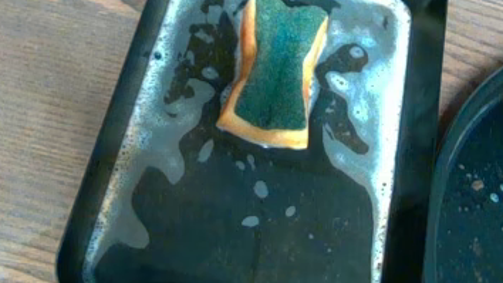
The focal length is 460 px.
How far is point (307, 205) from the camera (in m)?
0.28
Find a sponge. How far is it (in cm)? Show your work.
Position in the image: (283, 31)
Edge pixels: (260, 144), (291, 7)
Span in the image = √((291 − 260)² + (144 − 7)²) = 140 px
Real span ≈ 9.0 cm
Depth = focal length × real span ÷ span in the image = 460 × 9.0 ÷ 140 = 29.6 cm
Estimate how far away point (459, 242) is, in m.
0.29
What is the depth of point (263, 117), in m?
0.27
